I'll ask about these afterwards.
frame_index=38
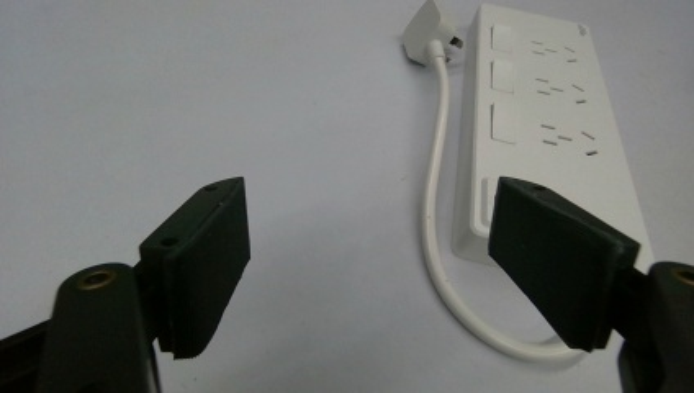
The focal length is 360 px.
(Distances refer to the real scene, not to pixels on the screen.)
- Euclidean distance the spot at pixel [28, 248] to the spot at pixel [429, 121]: 23cm.
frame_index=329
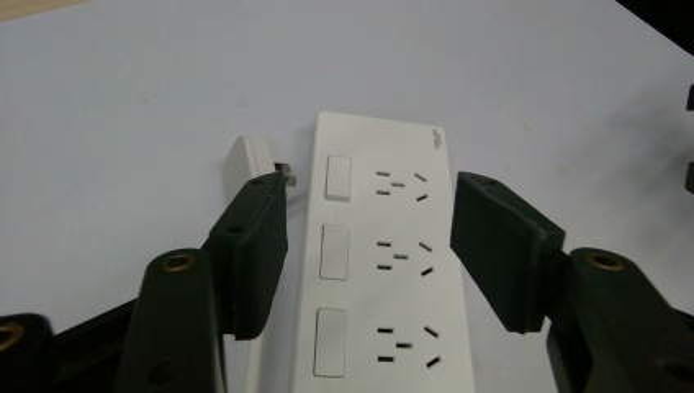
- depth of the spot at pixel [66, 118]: 22cm.
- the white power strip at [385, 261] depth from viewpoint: 19cm.
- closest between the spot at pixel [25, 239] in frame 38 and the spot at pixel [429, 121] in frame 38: The spot at pixel [25, 239] in frame 38.
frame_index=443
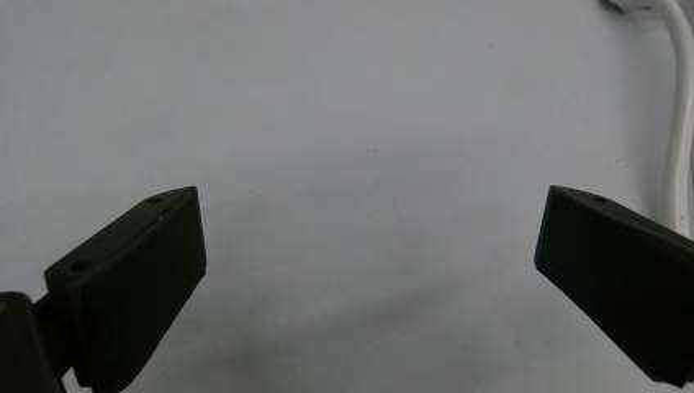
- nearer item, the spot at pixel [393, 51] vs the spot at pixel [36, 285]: The spot at pixel [36, 285].
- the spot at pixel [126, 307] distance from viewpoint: 6cm.
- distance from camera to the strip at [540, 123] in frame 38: 21cm.
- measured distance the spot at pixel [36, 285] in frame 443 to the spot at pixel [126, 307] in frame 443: 8cm.
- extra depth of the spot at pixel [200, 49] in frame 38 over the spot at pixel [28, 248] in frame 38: 9cm.
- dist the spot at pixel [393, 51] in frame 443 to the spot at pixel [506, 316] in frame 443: 13cm.
